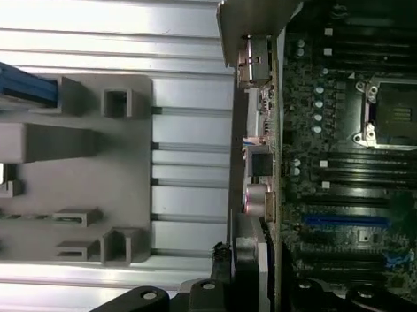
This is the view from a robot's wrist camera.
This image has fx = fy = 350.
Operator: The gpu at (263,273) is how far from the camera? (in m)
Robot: 0.112 metres
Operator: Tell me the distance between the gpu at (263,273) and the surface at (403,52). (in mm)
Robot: 336 millimetres
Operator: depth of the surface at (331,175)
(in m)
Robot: 0.360 metres
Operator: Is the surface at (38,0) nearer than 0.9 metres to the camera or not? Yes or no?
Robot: Yes
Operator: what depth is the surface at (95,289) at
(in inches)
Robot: 15.8 inches
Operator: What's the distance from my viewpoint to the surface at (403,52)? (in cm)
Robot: 34.9 centimetres
